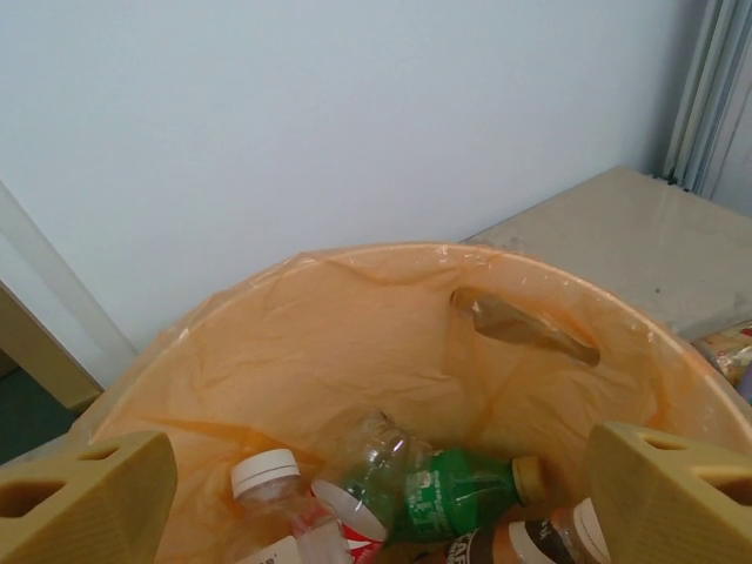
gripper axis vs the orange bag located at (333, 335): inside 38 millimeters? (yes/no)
No.
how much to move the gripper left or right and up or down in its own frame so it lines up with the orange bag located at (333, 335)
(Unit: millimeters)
Left 27 millimeters, then down 92 millimeters.
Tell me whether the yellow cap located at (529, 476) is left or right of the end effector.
Right.
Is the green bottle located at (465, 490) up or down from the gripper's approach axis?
Down.
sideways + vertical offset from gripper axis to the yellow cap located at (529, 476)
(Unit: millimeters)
Right 104 millimeters, then down 180 millimeters.
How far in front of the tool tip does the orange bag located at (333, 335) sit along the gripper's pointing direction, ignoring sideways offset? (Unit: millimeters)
Approximately 182 millimeters.
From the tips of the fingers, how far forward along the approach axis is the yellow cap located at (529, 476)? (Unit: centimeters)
Approximately 14.7 centimeters.
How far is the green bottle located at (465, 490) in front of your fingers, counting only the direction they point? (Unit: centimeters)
Approximately 14.9 centimeters.
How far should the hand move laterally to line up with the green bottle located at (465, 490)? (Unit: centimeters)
Right 6.3 centimeters.
